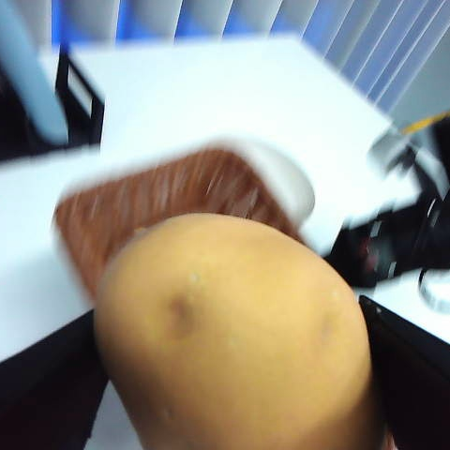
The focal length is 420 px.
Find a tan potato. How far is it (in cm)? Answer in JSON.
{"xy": [232, 335], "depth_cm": 8.2}
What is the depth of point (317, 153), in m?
0.817
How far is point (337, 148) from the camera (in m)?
0.851
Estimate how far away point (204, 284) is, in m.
0.087
